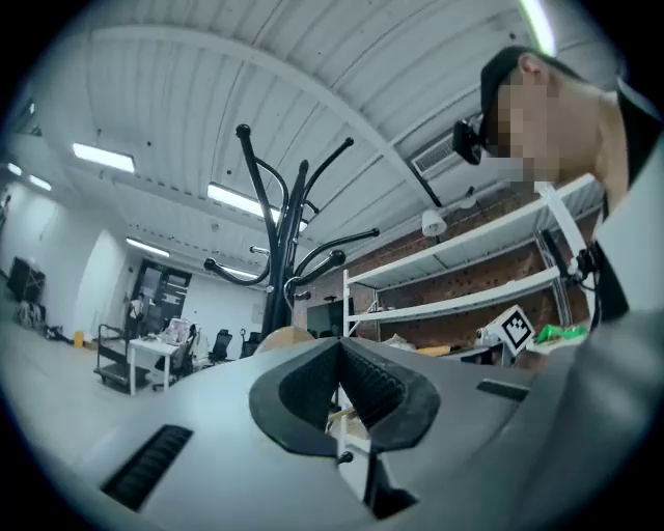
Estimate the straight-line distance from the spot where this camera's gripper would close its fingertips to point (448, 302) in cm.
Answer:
116.8

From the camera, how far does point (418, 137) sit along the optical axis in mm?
1187

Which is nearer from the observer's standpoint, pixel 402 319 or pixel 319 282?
pixel 402 319

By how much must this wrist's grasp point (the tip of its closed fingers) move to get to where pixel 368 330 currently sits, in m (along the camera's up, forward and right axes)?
(-0.886, 1.976, 0.490)

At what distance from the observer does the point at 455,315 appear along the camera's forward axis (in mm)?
1316

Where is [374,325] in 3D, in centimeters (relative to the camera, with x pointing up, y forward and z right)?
(-84.6, 204.4, 55.8)

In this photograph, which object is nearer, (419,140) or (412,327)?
(419,140)

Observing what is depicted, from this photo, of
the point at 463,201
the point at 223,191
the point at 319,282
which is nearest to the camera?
the point at 463,201

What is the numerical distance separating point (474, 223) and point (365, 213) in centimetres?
142.7

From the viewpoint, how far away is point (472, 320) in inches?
46.31

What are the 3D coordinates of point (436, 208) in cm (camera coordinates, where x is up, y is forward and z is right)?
(70.5, 174.6, 131.8)

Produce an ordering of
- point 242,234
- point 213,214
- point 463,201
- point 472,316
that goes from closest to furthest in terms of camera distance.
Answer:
point 463,201 → point 472,316 → point 213,214 → point 242,234

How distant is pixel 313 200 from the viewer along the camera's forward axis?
2.034 m

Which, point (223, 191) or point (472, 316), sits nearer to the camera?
point (472, 316)

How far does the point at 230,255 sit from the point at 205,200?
6.523 feet

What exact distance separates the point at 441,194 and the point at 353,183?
3.348 ft

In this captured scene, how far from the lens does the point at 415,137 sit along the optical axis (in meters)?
1.194

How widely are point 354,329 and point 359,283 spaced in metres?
0.544

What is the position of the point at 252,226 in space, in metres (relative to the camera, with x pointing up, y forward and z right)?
(0.588, 2.283, -1.273)

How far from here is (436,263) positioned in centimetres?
134.9

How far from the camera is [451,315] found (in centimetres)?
135.2

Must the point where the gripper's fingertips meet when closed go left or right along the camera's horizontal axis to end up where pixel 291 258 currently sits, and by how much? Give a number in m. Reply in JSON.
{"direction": "left", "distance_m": 0.085}

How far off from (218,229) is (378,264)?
2987mm

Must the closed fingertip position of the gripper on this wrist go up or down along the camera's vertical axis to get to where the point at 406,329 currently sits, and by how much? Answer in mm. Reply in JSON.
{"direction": "down", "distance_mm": 732}

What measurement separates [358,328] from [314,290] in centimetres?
162.0

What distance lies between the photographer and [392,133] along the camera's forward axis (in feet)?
3.907

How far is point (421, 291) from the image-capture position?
1.692 meters
